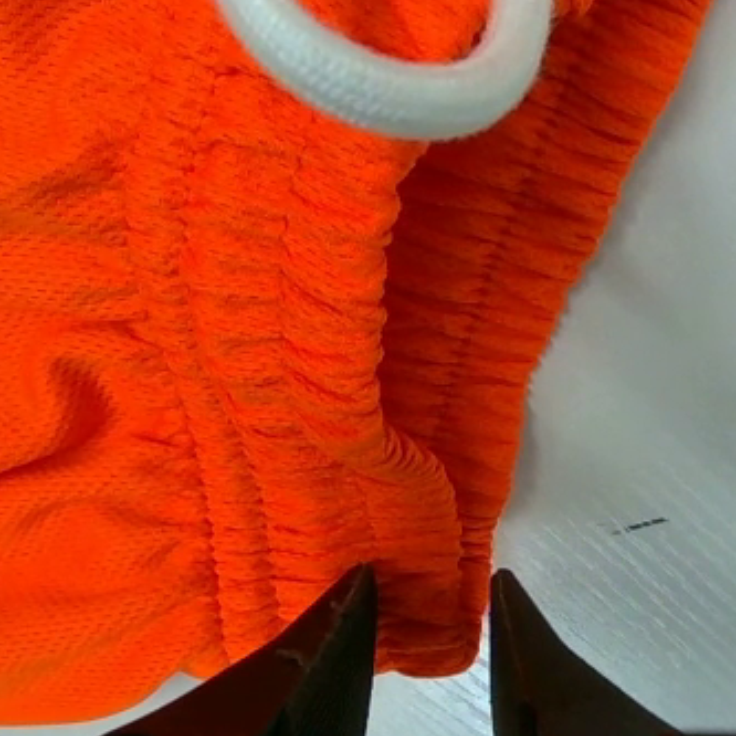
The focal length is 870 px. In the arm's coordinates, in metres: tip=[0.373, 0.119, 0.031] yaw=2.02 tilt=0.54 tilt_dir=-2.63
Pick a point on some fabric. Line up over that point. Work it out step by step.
Fabric: pixel (122, 348)
Where the gripper would land: (430, 581)
Offset right in the image ≈ -0.051 m
Offset up in the image ≈ 0.040 m
Image right, in the arm's axes = (cos(yaw), sin(yaw)) = (cos(2.02), sin(2.02)) = (-0.434, 0.901)
Image up, in the arm's axes = (-sin(yaw), cos(yaw)) = (-0.901, -0.434)
Move = offset right · image right + offset up · image up = -0.051 · (-0.434, 0.901) + 0.040 · (-0.901, -0.434) = (-0.014, -0.063) m
Target = tip + move = (0.373, 0.119) + (-0.014, -0.063) = (0.359, 0.056) m
Length of the move = √((-0.014)² + (-0.063)²) = 0.065 m
Lined up before the move (within 0.02 m)? 0.065 ≥ 0.02, so no
